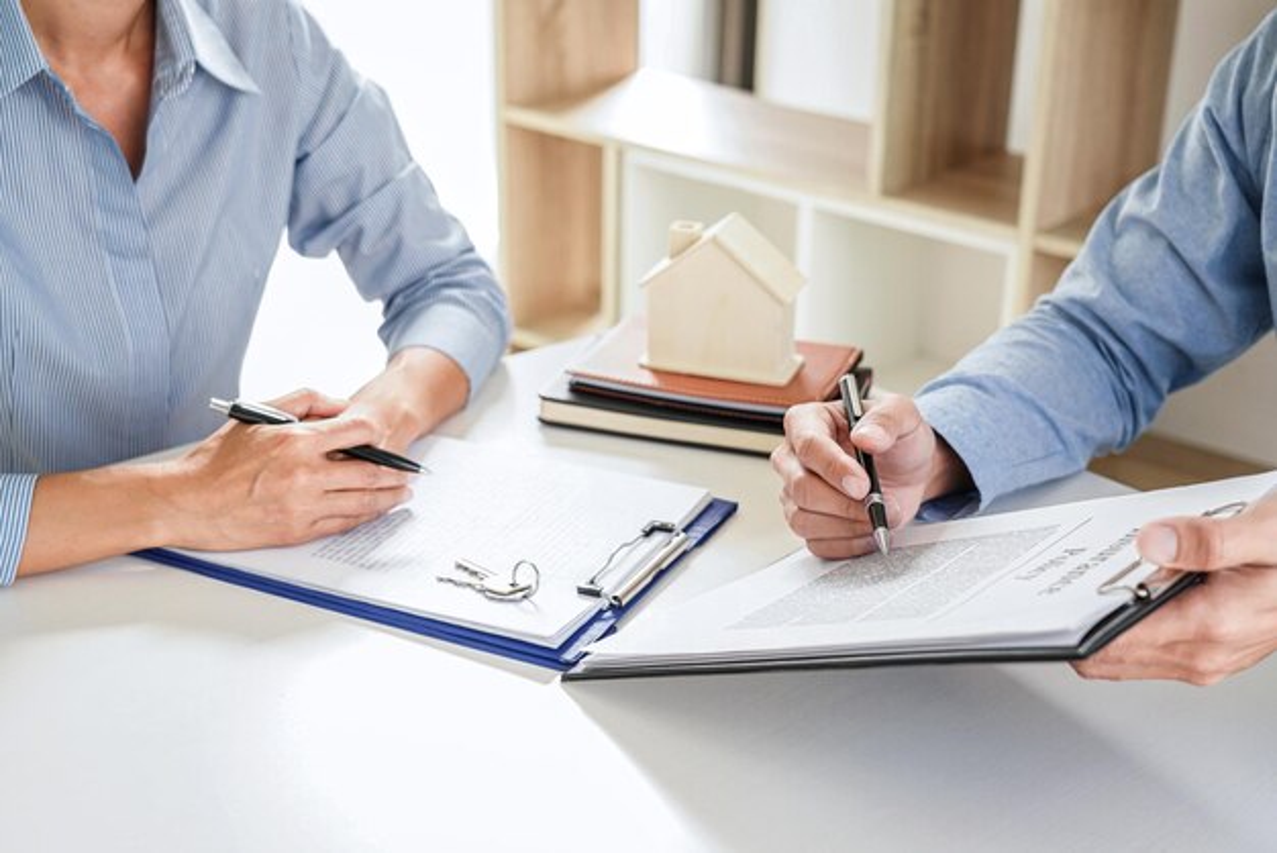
Relative to the camera, the dark brown notebook at (702, 390) sits at a depth of one hundred fifty-one centimetres.
For the wooden house model at (723, 305) versus the blue clipboard at (447, 629), closer to the camera is the blue clipboard.
Straight-line distance, the white document at (488, 537) to the blue clipboard at (447, 629): ten centimetres.
From where the picture was taken, the black pen at (286, 419) is about one hundred forty-two centimetres away.
The range from the camera to the point at (1014, 492) is one hundred forty-four centimetres.
The white document at (488, 537) lies at roughly one hundred thirty-seven centimetres from the camera.
From the viewpoint of this photo, the point at (676, 354) is one hundred fifty-four centimetres away.
